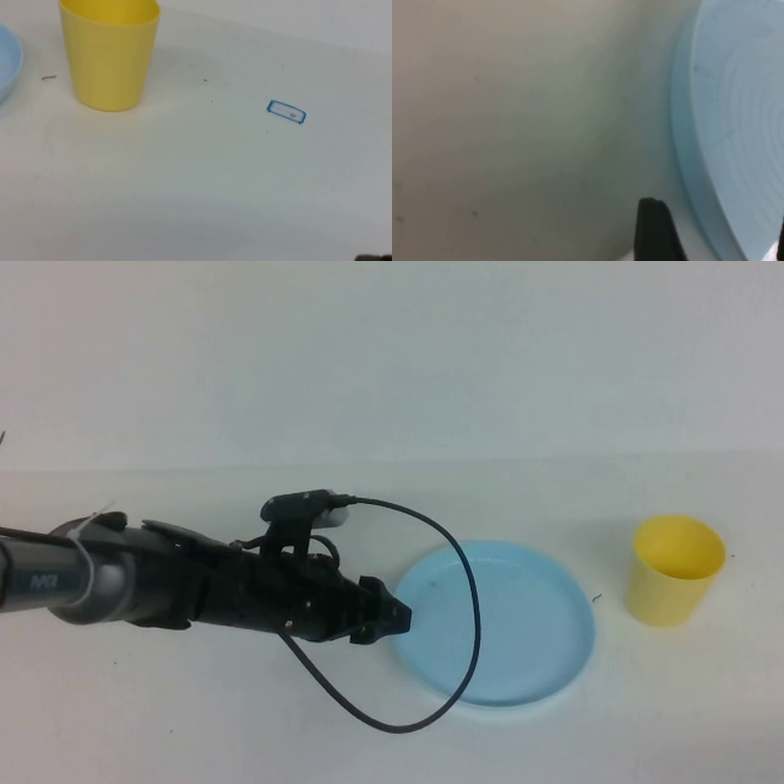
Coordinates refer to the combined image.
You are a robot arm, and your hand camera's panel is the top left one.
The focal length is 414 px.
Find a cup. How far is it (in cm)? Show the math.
Pixel: (109, 55)
Edge pixels: (67, 55), (151, 55)
Apparent span = 151 - 67 = 84 px
Actual span ≈ 6.1 cm
Depth = focal length × actual span / apparent span = 414 × 6.1 / 84 = 30.1 cm
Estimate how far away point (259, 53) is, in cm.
45.5
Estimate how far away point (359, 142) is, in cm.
38.1
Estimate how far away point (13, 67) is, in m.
0.34
